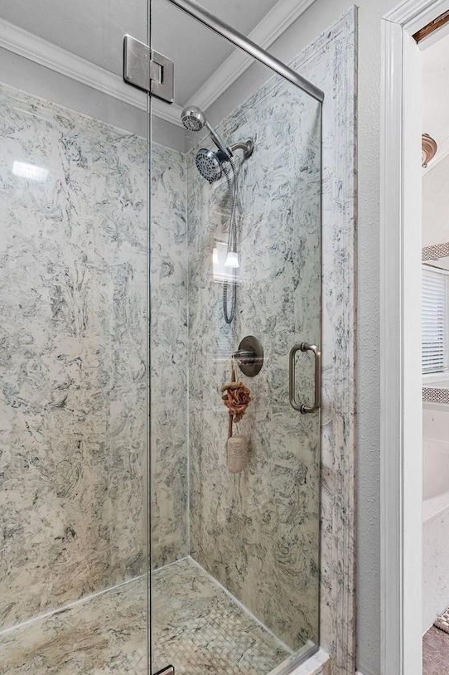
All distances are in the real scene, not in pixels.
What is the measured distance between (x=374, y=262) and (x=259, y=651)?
51.8 inches

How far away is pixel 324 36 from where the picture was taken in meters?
1.29

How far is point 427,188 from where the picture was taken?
2.69 m

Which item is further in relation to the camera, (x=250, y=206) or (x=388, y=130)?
(x=250, y=206)

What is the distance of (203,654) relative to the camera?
3.76 ft

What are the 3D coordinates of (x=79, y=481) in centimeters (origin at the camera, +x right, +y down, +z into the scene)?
(-52, 52, 133)

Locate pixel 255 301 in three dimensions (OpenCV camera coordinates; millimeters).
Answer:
(109, -123, 1303)

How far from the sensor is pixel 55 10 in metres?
1.11

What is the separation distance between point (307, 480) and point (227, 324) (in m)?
0.60

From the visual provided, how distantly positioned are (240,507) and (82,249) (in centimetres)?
103

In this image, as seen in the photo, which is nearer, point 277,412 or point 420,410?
point 420,410

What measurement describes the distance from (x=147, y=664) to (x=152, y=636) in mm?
72

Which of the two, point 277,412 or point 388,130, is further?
point 277,412

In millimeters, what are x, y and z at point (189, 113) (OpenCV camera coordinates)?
(-106, -685, 1190)

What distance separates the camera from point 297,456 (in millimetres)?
1268

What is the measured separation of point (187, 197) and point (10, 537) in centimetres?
127

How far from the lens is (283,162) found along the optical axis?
4.31 feet

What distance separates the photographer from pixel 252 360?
1.30 metres

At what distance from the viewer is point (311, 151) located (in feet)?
4.26

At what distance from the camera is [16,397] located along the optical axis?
4.07 feet

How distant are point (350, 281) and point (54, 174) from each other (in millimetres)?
982
